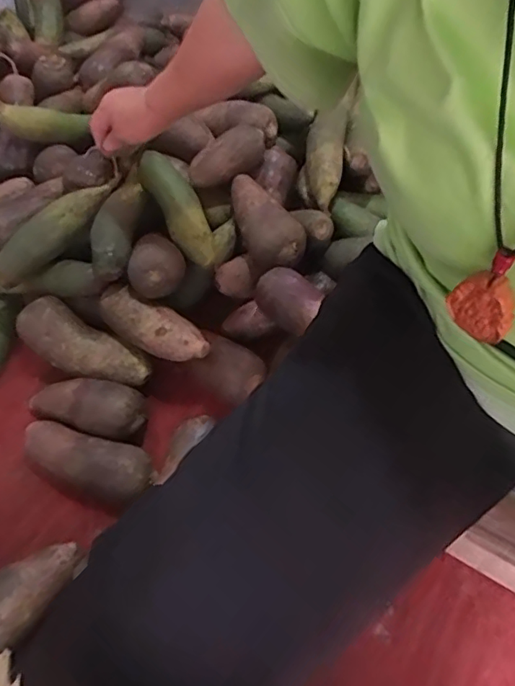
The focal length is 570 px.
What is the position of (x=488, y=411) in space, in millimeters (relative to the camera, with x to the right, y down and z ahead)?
(141, 41, 353)

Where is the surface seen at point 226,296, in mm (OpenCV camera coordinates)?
(-44, -67, 805)

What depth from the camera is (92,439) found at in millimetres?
688

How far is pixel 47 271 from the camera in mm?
765

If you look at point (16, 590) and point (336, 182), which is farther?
point (336, 182)

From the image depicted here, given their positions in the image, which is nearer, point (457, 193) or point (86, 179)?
point (457, 193)

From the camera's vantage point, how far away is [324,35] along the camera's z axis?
0.300 metres

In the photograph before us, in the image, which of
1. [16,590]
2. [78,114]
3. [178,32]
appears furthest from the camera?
[178,32]

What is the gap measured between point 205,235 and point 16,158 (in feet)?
1.260

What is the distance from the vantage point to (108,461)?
671 mm

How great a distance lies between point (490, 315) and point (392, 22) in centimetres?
14.8

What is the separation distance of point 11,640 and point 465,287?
557 millimetres

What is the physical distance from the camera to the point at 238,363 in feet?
2.301

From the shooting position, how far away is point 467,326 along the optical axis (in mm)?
306

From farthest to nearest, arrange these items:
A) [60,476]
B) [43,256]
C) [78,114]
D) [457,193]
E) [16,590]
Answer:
[78,114], [43,256], [60,476], [16,590], [457,193]

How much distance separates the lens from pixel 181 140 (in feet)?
2.731

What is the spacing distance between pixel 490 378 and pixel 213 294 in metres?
0.507

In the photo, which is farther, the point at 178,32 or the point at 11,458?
the point at 178,32

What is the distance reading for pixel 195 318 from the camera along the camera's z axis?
78.9 centimetres

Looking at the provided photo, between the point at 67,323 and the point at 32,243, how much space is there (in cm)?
11.5

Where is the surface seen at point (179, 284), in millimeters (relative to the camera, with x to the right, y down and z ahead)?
(-106, -80, 766)

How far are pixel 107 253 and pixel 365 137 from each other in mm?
410

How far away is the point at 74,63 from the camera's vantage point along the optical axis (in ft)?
3.369
